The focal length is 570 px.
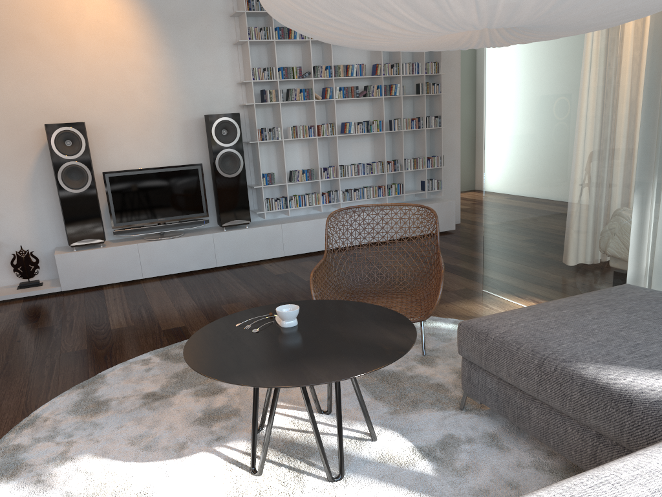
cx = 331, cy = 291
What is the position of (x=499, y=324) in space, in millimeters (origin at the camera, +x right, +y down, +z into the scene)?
(653, 128, 2216)

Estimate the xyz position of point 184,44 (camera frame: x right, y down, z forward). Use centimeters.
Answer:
(-126, -213, 492)

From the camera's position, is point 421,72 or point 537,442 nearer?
point 537,442

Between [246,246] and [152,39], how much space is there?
190cm

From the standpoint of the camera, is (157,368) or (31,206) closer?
(157,368)

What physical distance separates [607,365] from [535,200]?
6.02 feet

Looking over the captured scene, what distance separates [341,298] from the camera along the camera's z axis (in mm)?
3382

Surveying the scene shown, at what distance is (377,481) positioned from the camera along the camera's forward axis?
199 cm

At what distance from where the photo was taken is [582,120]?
9.85ft

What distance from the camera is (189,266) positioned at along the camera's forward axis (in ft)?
16.5

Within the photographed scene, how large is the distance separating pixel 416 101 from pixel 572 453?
471 cm

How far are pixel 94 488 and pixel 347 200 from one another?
4.06 meters

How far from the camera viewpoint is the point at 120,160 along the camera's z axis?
494 centimetres

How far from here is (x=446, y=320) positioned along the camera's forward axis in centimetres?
349

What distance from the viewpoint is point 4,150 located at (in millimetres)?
4580

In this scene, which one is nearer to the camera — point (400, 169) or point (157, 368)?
point (157, 368)

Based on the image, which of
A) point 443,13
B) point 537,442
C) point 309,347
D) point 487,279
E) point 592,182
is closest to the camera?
point 443,13

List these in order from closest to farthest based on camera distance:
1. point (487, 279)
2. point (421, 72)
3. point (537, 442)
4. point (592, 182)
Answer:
1. point (537, 442)
2. point (592, 182)
3. point (487, 279)
4. point (421, 72)

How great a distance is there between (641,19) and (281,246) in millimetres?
3418

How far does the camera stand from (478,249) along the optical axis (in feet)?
17.2

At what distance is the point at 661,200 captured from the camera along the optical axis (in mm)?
2668

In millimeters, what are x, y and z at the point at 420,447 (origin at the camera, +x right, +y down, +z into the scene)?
(341, 592, 2174)

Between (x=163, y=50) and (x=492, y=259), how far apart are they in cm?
327
